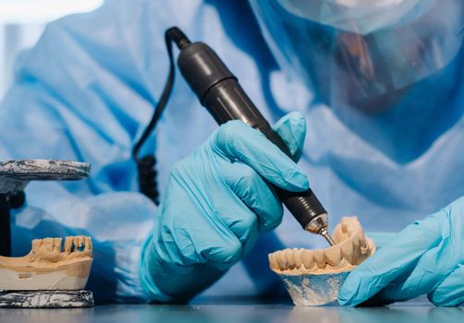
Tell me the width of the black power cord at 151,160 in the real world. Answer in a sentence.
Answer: Measured across, the black power cord at 151,160 comes to 0.5 cm.
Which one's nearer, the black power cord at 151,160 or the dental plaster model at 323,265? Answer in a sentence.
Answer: Comparing the black power cord at 151,160 and the dental plaster model at 323,265, the smaller distance from the camera belongs to the dental plaster model.
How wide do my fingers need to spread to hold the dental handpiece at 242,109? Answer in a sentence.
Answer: The real width of the dental handpiece at 242,109 is roughly 2.7 cm.
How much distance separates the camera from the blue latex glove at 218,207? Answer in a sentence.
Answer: The distance from the camera to the blue latex glove at 218,207 is 71.5 cm.
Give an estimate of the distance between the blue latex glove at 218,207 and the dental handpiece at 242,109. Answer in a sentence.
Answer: The Euclidean distance from the blue latex glove at 218,207 to the dental handpiece at 242,109 measures 6.8 cm.
